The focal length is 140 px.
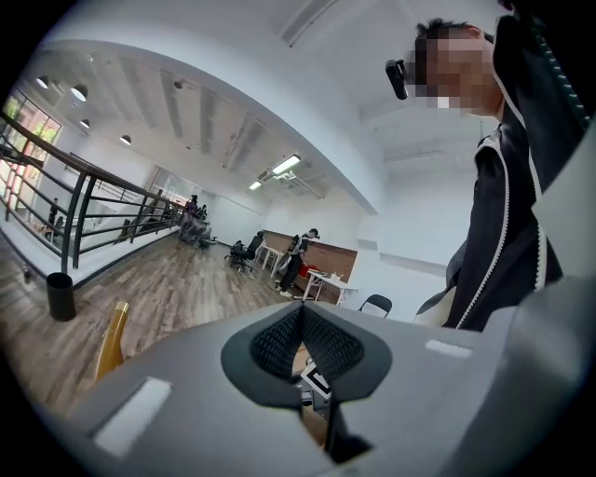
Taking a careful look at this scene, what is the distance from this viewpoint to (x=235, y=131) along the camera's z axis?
3.18m

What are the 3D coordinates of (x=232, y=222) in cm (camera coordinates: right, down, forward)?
(-288.7, -50.0, 563.3)

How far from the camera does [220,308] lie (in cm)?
149.5

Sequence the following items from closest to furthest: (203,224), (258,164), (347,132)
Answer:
1. (347,132)
2. (203,224)
3. (258,164)

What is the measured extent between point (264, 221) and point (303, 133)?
527.9cm

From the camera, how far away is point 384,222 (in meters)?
2.33

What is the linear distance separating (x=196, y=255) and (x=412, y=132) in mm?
4991

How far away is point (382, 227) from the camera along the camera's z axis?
90.17 inches

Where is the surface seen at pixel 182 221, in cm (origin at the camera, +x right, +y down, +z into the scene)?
(-386.4, -41.4, 379.7)

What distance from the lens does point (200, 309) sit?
128.0 centimetres

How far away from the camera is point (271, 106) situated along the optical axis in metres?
1.04

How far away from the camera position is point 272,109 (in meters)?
1.05

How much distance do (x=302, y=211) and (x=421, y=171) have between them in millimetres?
3405

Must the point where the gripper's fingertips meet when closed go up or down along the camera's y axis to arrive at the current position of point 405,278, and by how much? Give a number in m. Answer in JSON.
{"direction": "down", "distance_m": 0.647}

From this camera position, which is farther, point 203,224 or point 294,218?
point 294,218

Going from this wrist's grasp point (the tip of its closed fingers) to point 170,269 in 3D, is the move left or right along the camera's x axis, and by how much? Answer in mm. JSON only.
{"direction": "left", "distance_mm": 2062}

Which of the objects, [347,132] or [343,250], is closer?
[347,132]

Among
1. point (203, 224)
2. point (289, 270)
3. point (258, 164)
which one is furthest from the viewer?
point (258, 164)

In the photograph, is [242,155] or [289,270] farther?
[242,155]

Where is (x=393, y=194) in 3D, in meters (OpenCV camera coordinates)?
(1.791, -0.761, 2.351)

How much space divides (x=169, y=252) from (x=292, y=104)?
11.000 feet

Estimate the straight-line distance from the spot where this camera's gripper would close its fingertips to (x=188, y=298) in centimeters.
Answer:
197.6

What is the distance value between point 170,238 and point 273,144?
3.91 meters

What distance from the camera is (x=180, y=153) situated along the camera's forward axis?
170.65 inches

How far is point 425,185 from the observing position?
1.90 meters

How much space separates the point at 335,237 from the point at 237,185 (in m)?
4.89

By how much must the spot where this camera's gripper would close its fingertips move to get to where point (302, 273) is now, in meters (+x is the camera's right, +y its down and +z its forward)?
(0.039, 0.806, 2.863)
